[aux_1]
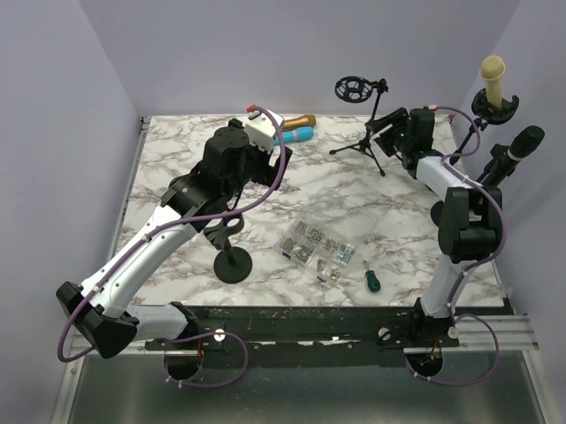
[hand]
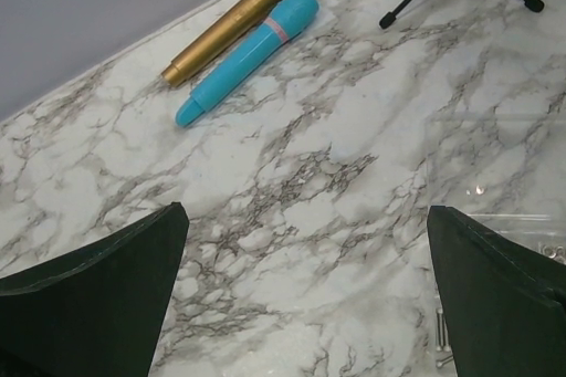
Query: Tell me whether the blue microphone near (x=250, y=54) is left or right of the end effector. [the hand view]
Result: Left.
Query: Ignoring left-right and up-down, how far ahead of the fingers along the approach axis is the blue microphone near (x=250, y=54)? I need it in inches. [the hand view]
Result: Approximately 14.6 in.
